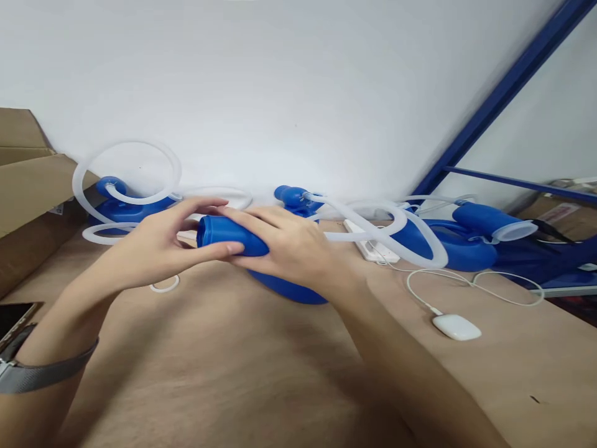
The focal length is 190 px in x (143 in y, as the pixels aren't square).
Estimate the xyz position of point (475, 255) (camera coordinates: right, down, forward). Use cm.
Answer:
(40.0, 9.8, 60.5)

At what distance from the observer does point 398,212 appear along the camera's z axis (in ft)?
1.30

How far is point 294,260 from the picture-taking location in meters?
0.19

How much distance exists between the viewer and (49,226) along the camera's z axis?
304 mm

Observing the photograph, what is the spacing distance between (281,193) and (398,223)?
277mm

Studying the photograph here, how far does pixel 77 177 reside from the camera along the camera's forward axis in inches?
11.18

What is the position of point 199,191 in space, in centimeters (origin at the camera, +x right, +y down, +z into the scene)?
(-29.9, -13.0, 52.9)

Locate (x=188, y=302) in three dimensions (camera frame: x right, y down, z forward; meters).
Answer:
(-0.201, 0.194, 0.317)

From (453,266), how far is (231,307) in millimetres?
576

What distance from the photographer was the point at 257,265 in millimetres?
205

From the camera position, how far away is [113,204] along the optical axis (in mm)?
397

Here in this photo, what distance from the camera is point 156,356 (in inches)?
9.15

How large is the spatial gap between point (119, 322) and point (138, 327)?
3.7cm

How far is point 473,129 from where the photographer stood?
68.3 centimetres

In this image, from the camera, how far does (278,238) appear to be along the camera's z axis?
18.4 centimetres
